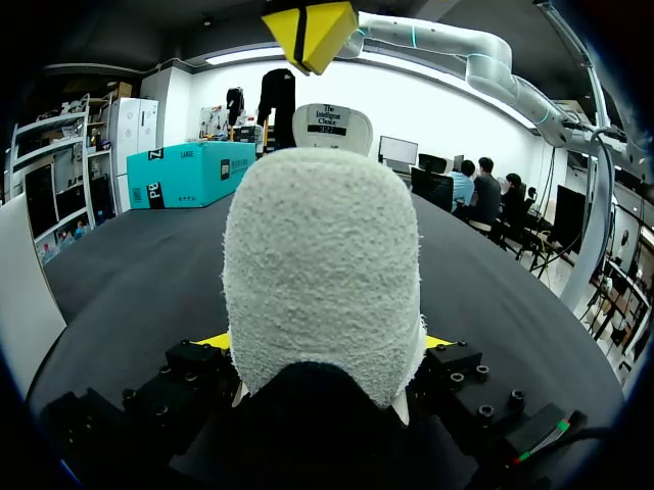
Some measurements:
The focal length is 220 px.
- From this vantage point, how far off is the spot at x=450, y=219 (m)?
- Somewhere near 0.529 m.
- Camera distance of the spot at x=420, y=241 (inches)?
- The depth is 13.9 in.
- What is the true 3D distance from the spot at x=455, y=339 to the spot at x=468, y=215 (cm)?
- roughly 265.6 cm
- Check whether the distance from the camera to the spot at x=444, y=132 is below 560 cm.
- Yes.
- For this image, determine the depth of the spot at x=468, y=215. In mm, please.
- Looks like 2189 mm.
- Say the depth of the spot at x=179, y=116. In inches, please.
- 95.8 in, roughly.
